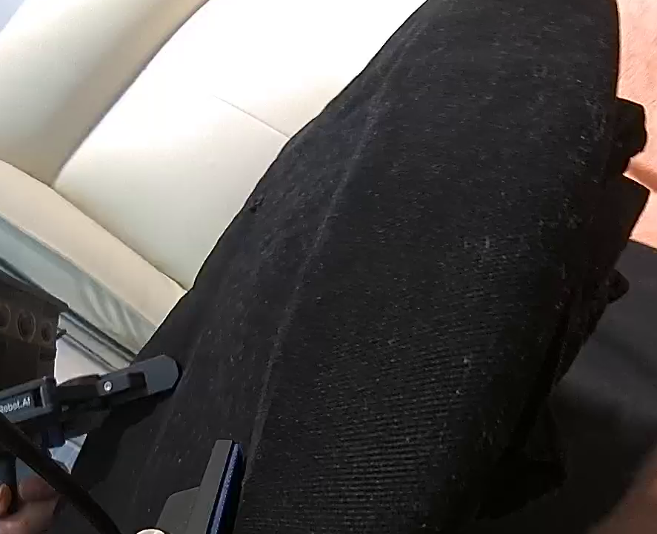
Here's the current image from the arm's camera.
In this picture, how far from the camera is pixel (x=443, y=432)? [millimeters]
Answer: Measured from the camera, pixel (x=443, y=432) is 63 mm away.
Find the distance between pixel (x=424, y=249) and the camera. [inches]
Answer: Measured from the camera, pixel (x=424, y=249) is 3.1 in away.
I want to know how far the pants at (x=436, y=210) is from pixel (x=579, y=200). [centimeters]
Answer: Measured point to point, the pants at (x=436, y=210) and pixel (x=579, y=200) are 2.5 cm apart.
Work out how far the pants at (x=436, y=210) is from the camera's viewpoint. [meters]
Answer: The range from the camera to the pants at (x=436, y=210) is 0.079 m.
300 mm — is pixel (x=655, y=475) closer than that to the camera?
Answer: yes
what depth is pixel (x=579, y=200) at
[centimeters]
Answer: The z-distance from the camera to pixel (x=579, y=200) is 6.7 cm.
